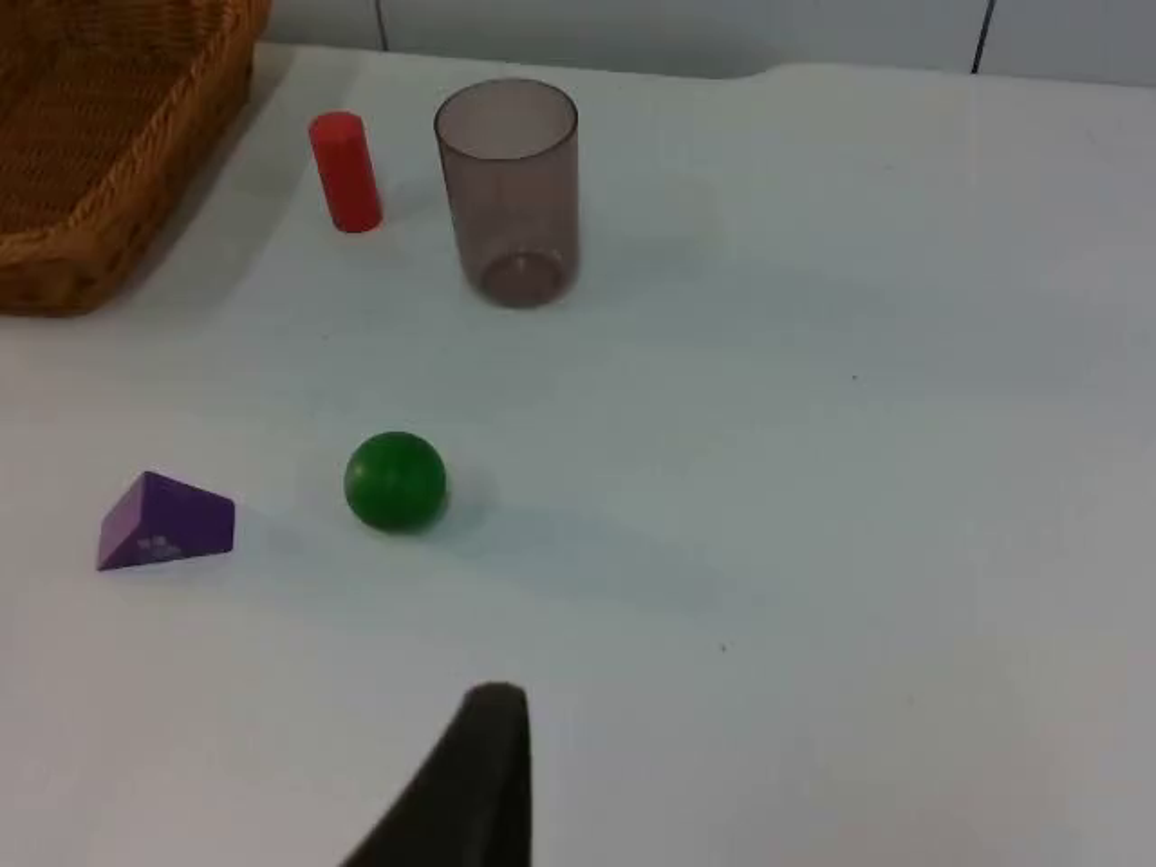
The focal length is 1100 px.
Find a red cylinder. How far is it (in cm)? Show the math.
Location: (338, 130)
Edges: (332, 112), (361, 231)
Size in the image = sqrt((361 - 332)^2 + (231 - 112)^2) = 122 px
Physical size: about 6.6 cm
Distance from the camera = focal length * physical size / size in the image = 1100 * 6.6 / 122 = 59.5 cm
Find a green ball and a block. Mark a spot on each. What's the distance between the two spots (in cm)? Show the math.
Green ball: at (394, 474), depth: about 46.6 cm
Block: at (167, 519), depth: about 46.6 cm
Gap across the image: about 9.7 cm
Depth gap = 46.6 - 46.6 = 0.0 cm
Distance = sqrt(gap across the image^2 + depth gap^2) = sqrt(9.7^2 + 0.0^2) = 9.7 cm
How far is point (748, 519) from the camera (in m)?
0.489
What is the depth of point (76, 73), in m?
0.736
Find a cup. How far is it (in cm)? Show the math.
Location: (508, 130)
Edges: (506, 80), (509, 305)
Size in the image = sqrt((509 - 506)^2 + (305 - 80)^2) = 225 px
Physical size: about 11.1 cm
Distance from the camera = focal length * physical size / size in the image = 1100 * 11.1 / 225 = 54.3 cm
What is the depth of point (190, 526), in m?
0.475
